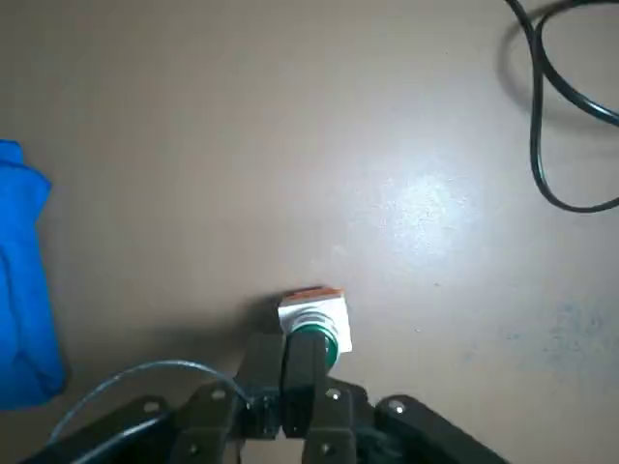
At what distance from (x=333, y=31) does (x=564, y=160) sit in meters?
0.167

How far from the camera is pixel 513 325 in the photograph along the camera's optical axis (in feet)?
0.805

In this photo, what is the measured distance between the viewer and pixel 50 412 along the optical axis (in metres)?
0.264

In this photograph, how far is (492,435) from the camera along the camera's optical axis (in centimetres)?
25.3

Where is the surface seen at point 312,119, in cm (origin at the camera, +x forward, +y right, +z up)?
(23.8, 0.0, 7.4)

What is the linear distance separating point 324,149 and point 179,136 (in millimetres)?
95

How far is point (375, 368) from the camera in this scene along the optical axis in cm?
25.2

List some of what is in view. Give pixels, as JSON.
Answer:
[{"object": "cord", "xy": [537, 116]}, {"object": "green button", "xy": [332, 347]}]

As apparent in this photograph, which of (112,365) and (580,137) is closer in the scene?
(580,137)

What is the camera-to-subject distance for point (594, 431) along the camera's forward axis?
0.819 feet

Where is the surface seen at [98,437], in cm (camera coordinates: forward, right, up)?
(8.5, -4.9, -4.6)

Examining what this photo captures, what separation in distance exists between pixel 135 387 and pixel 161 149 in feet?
0.544

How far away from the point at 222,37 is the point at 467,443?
0.812 feet

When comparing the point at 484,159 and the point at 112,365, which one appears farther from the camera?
the point at 112,365

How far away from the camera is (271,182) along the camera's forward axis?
243 mm

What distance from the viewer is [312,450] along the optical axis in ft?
0.260

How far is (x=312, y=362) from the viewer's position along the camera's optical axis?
12.5 cm
